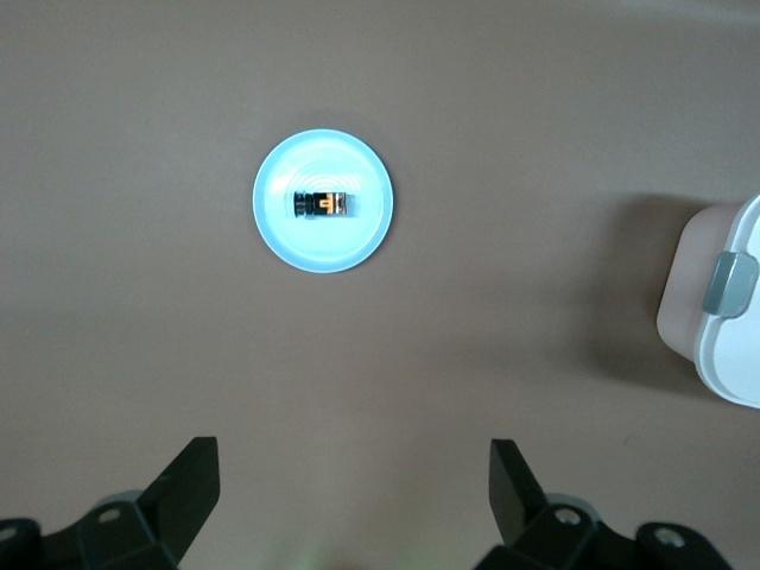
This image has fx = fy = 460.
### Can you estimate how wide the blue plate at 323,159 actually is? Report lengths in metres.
0.183

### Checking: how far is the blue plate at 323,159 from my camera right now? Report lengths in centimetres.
60.1

